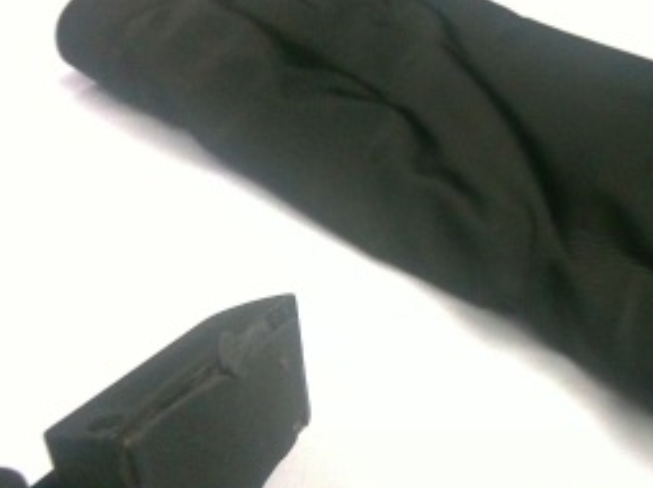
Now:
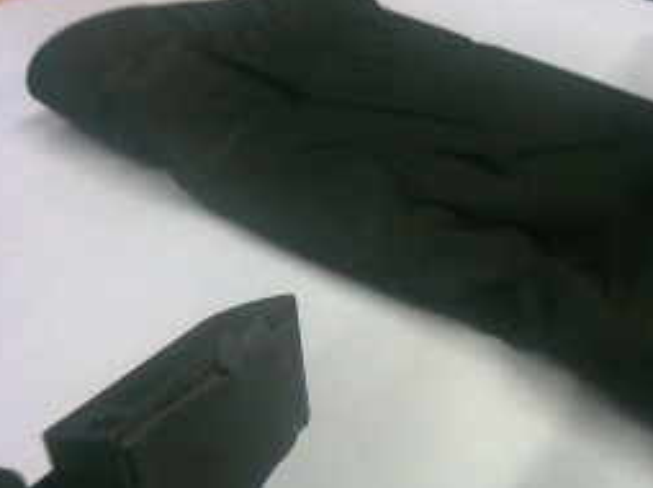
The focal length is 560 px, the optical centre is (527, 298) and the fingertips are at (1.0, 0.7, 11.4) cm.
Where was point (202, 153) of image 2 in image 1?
[222, 110]
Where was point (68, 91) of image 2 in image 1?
[93, 45]
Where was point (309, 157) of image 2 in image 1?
[330, 119]
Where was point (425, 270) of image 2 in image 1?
[438, 247]
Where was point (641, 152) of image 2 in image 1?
out of view
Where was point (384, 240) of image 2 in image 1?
[398, 211]
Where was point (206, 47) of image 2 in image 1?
[230, 1]
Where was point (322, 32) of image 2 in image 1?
out of view
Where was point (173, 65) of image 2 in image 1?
[194, 18]
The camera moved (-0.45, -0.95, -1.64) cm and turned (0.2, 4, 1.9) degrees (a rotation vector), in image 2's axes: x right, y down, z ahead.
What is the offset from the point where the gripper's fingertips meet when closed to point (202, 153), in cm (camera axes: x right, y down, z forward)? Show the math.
Match in image 1: (222, 110)
Lens distortion: small
With the camera's turn undone = (222, 110) rotated by (-0.2, -4, -1.9) degrees = (163, 116)
Disparity in x = 163 - 202 = -39 px
Pixels from centre = 163 - 527 = -364 px
Depth = (focal length × move right - pixels from centre × move ahead) / disparity = (560 × (-0.45) - (-364) × (-1.64)) / (-39) = (-252 - 596.96) / (-39) = -848.96 / (-39) = 21.8 cm
Right of the camera ≈ -12.8 cm
Down from the camera ≈ -5.7 cm
From the fingertips = (right, down, depth) - fingertips = (-12.8, -5.7, 21.8) - (1.0, 0.7, 11.4) = (-13.8, -6.4, 10.4) cm
If I closed now, would that point be between the fingertips? no
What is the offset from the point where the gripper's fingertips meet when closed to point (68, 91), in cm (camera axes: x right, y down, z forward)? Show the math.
Match in image 1: (93, 45)
Lens distortion: small
With the camera's turn undone = (93, 45) rotated by (-0.2, -4, -1.9) degrees = (19, 48)
Disparity in x = 19 - 68 = -49 px
Pixels from centre = 19 - 527 = -508 px
Depth = (focal length × move right - pixels from centre × move ahead) / disparity = (560 × (-0.45) - (-508) × (-1.64)) / (-49) = (-252 - 833.12) / (-49) = -1085.12 / (-49) = 22.1 cm
Right of the camera ≈ -18.4 cm
Down from the camera ≈ -8.3 cm
From the fingertips = (right, down, depth) - fingertips = (-18.4, -8.3, 22.1) - (1.0, 0.7, 11.4) = (-19.4, -9.0, 10.7) cm
If I closed now, would that point be between the fingertips? no
